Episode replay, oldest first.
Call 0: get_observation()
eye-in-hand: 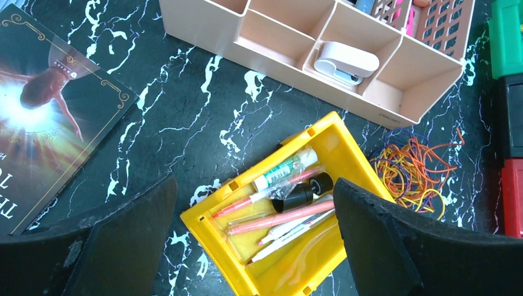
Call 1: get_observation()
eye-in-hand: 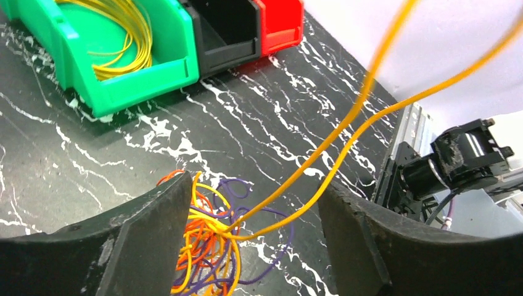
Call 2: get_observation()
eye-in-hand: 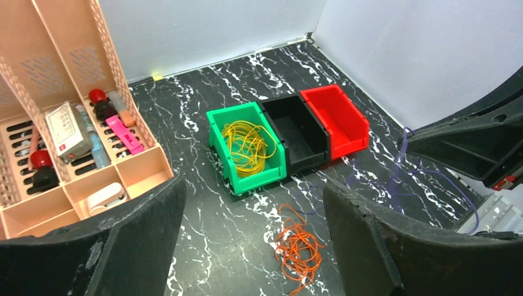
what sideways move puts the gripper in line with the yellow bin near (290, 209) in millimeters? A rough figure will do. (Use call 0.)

right: 39 millimeters

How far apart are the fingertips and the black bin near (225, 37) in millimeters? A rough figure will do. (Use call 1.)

about 314 millimeters

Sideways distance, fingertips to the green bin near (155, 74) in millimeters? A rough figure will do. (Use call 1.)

left: 98 millimeters

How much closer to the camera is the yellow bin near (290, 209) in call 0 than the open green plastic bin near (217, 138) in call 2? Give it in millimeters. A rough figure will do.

247 millimeters

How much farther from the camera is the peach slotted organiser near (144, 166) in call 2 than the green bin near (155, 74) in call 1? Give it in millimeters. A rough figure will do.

240 millimeters

